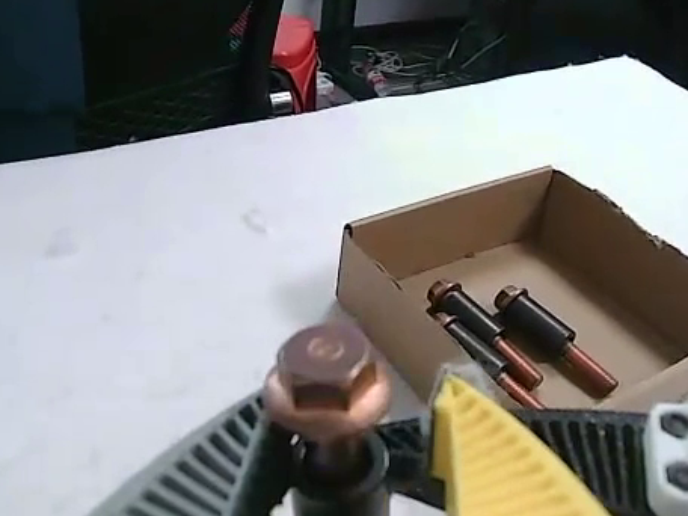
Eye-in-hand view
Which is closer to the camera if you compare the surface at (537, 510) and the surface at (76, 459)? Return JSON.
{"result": "surface at (537, 510)"}

